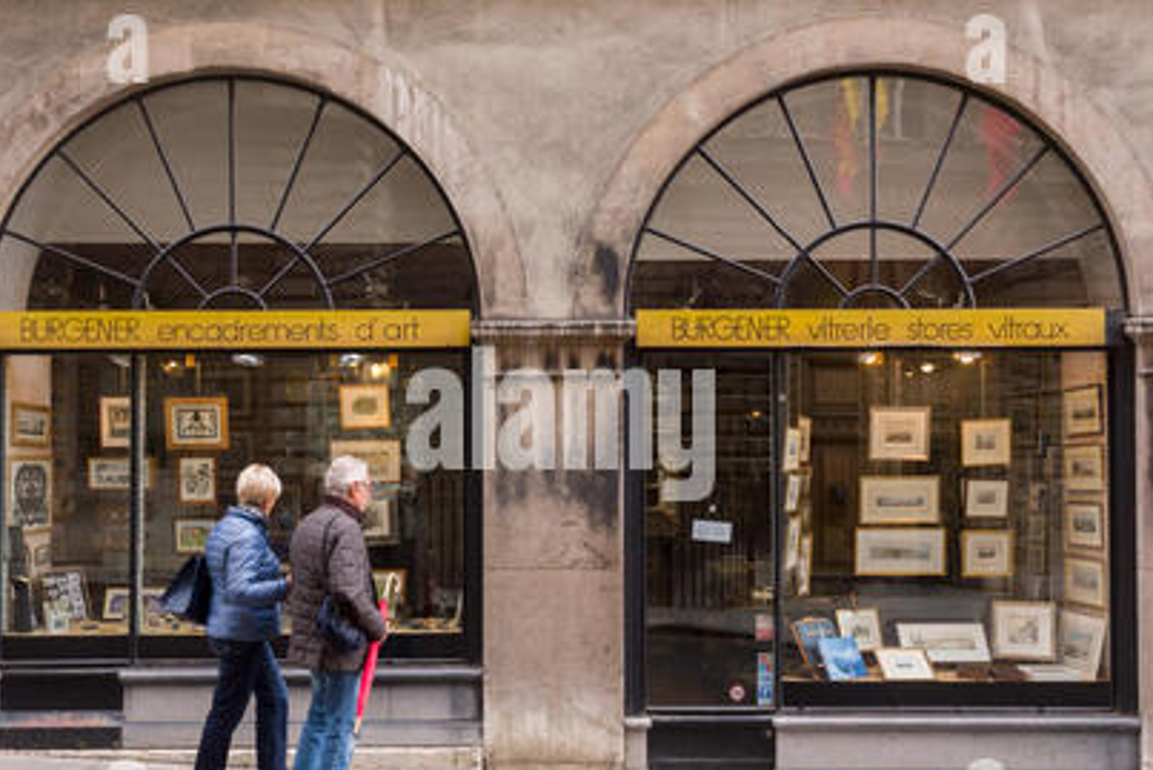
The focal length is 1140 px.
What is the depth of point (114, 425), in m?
8.38
